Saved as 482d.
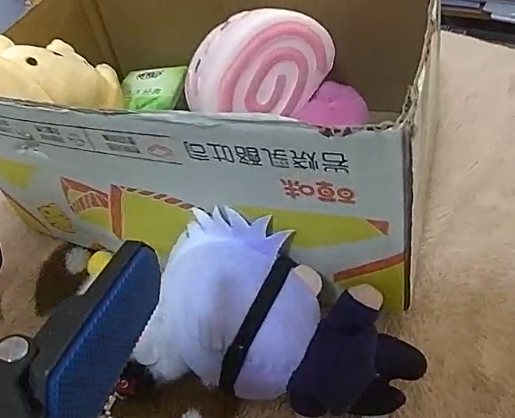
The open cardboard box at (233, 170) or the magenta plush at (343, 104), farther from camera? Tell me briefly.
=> The magenta plush lies farther out.
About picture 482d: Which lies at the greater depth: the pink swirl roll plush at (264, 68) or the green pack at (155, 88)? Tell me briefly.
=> The green pack is further away.
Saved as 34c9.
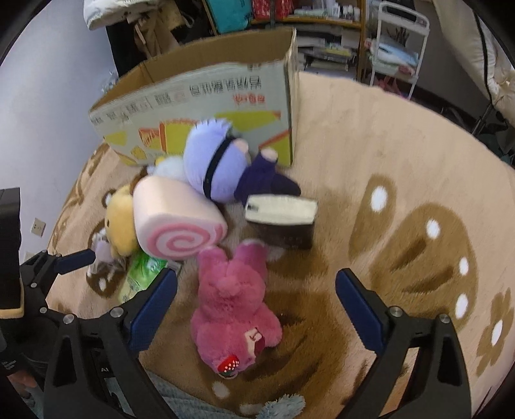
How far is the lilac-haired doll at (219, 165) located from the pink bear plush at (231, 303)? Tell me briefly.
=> Best guess: 4.1 inches.
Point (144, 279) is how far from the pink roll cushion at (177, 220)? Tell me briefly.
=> They're about 3.1 inches apart.
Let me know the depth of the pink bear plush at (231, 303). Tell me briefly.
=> 5.1 inches, roughly.
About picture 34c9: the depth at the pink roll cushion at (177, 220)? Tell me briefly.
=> Its depth is about 5.2 inches.
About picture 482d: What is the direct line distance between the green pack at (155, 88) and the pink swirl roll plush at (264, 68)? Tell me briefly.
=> ~4.3 inches
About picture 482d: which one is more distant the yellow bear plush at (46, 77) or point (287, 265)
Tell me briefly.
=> The yellow bear plush at (46, 77).
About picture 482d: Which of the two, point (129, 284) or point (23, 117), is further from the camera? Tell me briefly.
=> I think point (23, 117).
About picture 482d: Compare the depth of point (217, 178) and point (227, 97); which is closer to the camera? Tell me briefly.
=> Point (217, 178) is in front.
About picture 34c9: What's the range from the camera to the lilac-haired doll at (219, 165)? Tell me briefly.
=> That's 5.9 inches.
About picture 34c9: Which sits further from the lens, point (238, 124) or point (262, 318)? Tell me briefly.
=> Point (238, 124) sits farther back.
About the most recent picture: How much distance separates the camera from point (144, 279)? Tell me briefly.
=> Point (144, 279) sits about 6.2 inches away.
